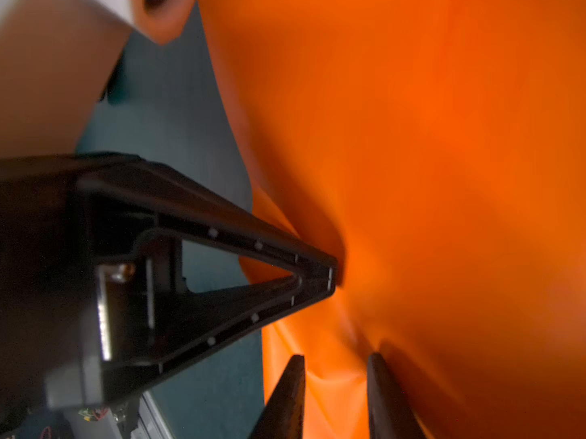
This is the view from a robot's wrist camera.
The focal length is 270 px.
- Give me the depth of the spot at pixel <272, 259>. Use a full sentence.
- Measured from the camera, the spot at pixel <272, 259> is 98 millimeters away.
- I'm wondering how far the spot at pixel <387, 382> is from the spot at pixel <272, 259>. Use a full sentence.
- The direct distance between the spot at pixel <272, 259> and the spot at pixel <387, 382> works out to 51 millimeters.
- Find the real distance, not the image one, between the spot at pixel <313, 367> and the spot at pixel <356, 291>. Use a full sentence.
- Measured in 3D, the distance from the spot at pixel <313, 367> to the spot at pixel <356, 291> is 41 millimeters.
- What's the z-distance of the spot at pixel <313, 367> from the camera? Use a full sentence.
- The picture puts the spot at pixel <313, 367> at a depth of 121 millimeters.
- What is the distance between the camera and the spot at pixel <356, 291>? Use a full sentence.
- The spot at pixel <356, 291> appears at a camera distance of 105 millimeters.
